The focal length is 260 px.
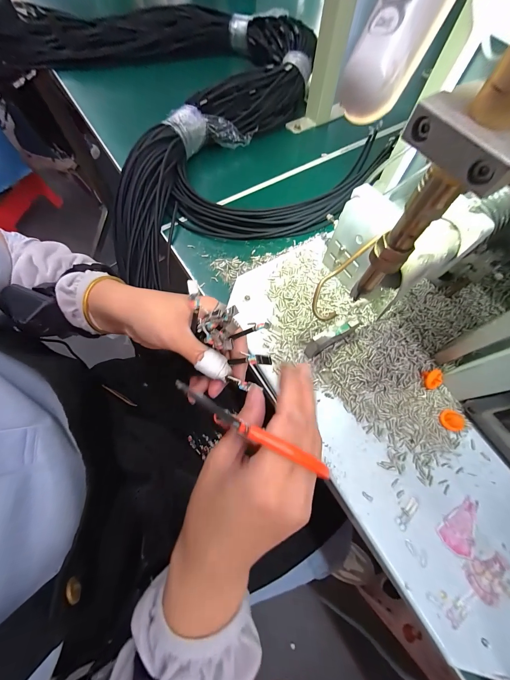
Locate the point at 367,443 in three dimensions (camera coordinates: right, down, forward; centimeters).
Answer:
(10.4, 9.5, 24.1)

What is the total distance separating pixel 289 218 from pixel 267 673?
44.42 inches

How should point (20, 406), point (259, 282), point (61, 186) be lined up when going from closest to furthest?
1. point (20, 406)
2. point (259, 282)
3. point (61, 186)

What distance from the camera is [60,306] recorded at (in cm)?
23.0

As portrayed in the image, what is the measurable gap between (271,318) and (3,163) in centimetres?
138.1

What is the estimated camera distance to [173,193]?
1.147ft

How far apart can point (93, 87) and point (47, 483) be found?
0.755 metres

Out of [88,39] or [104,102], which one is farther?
[104,102]

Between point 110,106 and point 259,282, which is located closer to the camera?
point 259,282

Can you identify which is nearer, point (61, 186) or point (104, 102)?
point (104, 102)

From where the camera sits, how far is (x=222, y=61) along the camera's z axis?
529mm

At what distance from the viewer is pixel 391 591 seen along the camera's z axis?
0.689 metres

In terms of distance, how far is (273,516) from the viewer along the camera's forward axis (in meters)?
0.137

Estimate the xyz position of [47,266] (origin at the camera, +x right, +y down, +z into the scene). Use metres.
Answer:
(-0.201, -0.071, 0.255)

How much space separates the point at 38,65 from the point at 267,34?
1.400ft

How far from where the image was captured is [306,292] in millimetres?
298

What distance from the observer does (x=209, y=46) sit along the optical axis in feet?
1.704

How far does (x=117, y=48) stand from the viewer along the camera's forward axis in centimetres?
49.3

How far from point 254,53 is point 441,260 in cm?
60.2

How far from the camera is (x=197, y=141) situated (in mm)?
382

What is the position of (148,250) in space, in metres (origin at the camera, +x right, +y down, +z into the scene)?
(-0.140, -0.118, 0.346)

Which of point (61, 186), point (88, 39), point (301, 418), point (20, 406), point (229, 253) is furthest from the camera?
point (61, 186)

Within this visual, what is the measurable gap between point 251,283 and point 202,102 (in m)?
0.285
